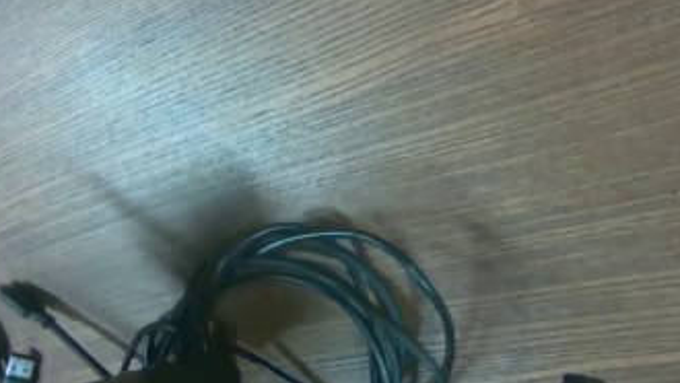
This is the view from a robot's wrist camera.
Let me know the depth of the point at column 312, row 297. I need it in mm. 276 mm
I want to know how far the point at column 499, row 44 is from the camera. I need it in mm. 226 mm
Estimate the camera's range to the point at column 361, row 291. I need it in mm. 263 mm
